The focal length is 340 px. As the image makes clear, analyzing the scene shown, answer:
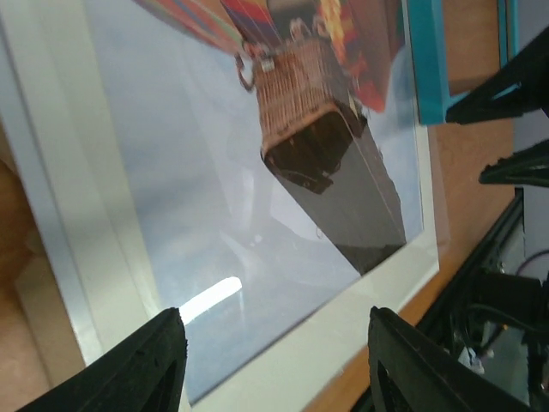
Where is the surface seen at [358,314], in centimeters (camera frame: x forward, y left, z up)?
(25.2, -6.6, -8.1)

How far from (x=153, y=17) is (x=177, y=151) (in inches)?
2.15

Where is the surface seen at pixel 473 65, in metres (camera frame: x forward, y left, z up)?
(0.412, -0.250, 0.176)

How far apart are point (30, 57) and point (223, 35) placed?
0.082 meters

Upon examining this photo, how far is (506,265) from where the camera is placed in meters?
0.550

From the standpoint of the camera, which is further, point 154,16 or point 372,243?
point 372,243

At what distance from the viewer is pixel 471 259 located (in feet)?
1.406

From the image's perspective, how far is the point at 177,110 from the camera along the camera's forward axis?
0.475 feet

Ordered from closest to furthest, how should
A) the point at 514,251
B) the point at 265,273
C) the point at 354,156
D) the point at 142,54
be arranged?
the point at 142,54
the point at 265,273
the point at 354,156
the point at 514,251

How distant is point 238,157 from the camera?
16.8cm

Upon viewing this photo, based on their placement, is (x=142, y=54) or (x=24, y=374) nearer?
(x=24, y=374)

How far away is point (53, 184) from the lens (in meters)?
0.114

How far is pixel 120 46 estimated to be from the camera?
12.7 cm

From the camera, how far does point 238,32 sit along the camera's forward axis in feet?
0.540

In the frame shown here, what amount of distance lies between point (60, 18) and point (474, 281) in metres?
0.466

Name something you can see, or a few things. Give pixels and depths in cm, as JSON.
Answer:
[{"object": "frame bar", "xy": [426, 60], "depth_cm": 28.8}, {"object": "mat", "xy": [87, 215], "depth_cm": 12.2}]

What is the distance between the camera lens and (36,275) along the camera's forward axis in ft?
0.368

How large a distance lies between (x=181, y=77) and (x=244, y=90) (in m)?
0.035
